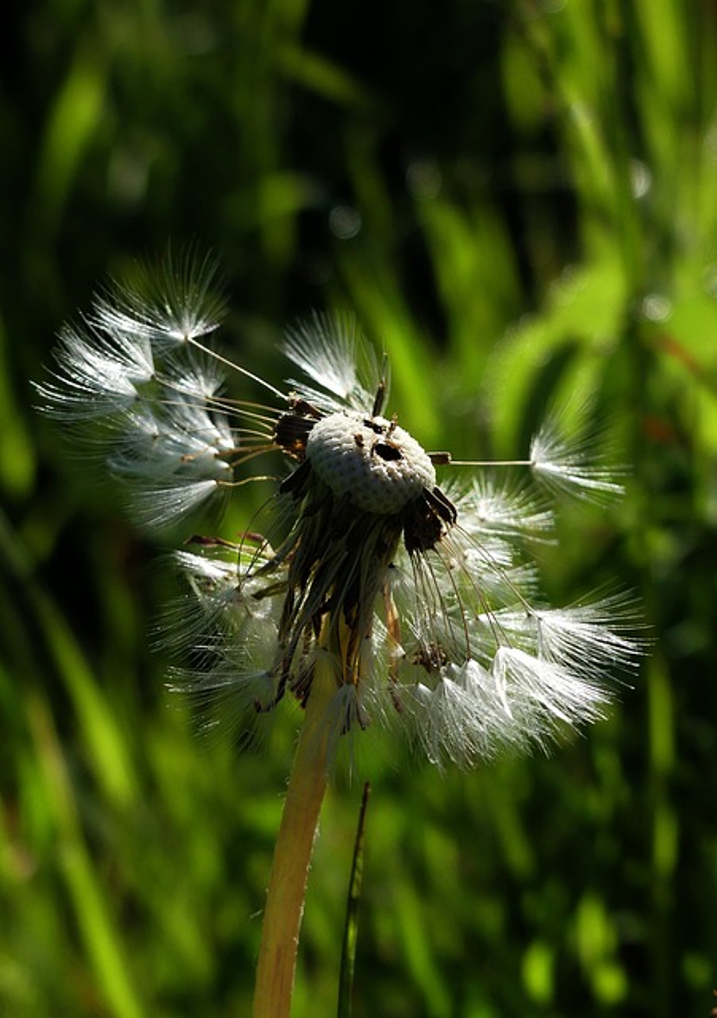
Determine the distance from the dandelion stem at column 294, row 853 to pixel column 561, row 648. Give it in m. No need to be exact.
approximately 0.03 meters
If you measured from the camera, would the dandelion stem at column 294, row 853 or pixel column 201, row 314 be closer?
the dandelion stem at column 294, row 853
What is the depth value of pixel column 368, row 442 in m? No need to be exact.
approximately 0.15 meters
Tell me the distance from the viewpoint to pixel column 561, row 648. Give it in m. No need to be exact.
approximately 0.16 meters
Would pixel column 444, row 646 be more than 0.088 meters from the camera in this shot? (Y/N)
Y
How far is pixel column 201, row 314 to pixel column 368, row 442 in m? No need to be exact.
approximately 0.04 meters
